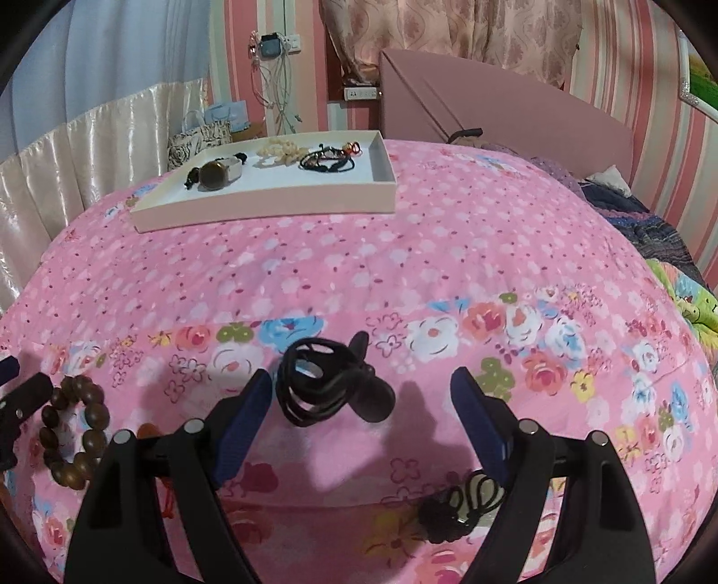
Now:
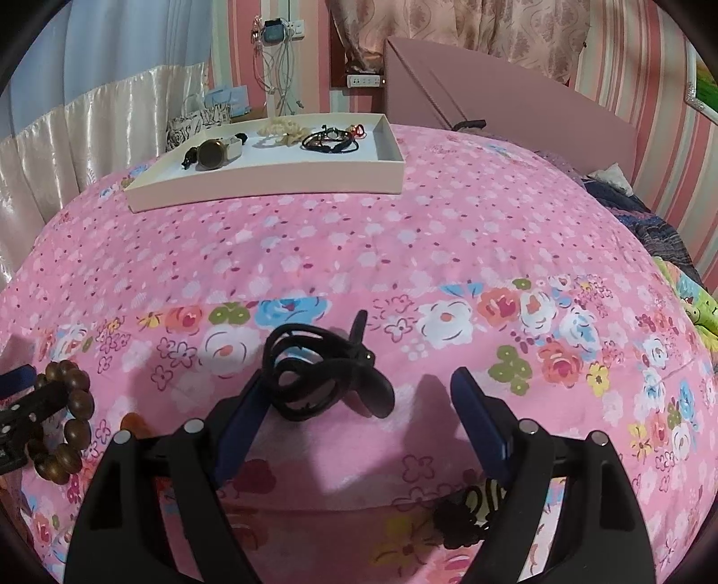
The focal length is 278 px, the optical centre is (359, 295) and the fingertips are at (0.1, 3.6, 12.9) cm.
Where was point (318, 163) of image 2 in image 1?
[315, 186]
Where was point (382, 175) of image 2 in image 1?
[375, 196]
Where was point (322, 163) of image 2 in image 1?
[319, 186]
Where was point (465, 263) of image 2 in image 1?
[453, 279]
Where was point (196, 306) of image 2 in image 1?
[204, 326]
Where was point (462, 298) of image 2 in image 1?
[449, 313]
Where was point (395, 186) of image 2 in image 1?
[388, 206]
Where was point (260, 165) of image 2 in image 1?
[260, 189]
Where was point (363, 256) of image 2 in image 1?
[357, 276]
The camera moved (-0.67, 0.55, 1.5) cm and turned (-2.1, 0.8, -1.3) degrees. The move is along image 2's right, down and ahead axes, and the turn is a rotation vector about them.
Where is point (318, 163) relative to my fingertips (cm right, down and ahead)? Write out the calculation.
In image 1: (315, 186)
Lens distortion: too large to triangulate
Depth ≈ 22.9 cm
Right of the camera ≈ -3.7 cm
Down from the camera ≈ -11.9 cm
From the fingertips = (right, down, depth) − fingertips = (-3.7, -11.9, 22.9) − (0.1, 3.6, 12.9) = (-3.8, -15.5, 10.0) cm
Would closing now pinch that exact spot? no
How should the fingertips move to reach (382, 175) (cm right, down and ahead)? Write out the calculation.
In image 1: (375, 196)
Lens distortion: too large to triangulate
Depth ≈ 24.0 cm
Right of the camera ≈ 2.1 cm
Down from the camera ≈ -11.0 cm
From the fingertips = (right, down, depth) − fingertips = (2.1, -11.0, 24.0) − (0.1, 3.6, 12.9) = (2.0, -14.6, 11.1) cm
Would closing now pinch that exact spot? no
